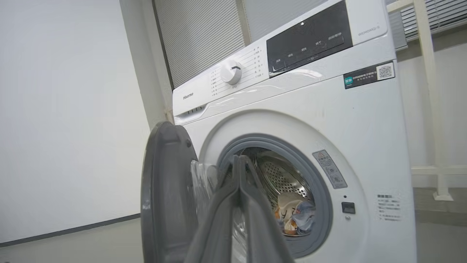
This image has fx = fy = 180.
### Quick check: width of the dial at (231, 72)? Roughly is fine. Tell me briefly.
0.05 m or so.

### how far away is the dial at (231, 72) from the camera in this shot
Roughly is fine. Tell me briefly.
Maybe 0.41 m.

